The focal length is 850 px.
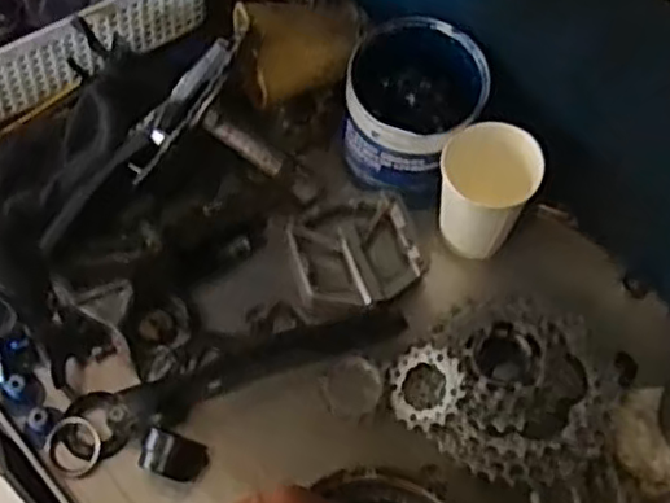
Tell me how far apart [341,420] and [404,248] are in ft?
0.46

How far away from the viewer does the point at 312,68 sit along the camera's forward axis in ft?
2.14

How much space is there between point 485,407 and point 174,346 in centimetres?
22.0

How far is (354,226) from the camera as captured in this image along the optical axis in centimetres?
65.5

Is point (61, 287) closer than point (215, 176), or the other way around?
point (61, 287)

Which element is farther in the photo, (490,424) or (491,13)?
(491,13)

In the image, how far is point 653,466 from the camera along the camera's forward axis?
1.978ft

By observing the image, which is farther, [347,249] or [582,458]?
[347,249]

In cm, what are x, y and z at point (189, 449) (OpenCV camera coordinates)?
(-9.7, 13.1, 56.6)

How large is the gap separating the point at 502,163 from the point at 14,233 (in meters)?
0.34

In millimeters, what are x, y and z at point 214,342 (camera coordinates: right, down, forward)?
(-87, 65, 609)

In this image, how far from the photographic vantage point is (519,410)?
57.2cm

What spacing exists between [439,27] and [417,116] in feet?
0.27

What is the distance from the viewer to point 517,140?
1.942ft

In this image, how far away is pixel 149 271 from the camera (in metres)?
0.62

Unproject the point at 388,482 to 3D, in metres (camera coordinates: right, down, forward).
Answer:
(0.034, 0.149, 0.557)

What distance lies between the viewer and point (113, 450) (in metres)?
0.57

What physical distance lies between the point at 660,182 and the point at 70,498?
1.559 ft

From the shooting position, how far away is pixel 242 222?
2.182 ft

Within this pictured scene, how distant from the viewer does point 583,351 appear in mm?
598

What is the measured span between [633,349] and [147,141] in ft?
1.26
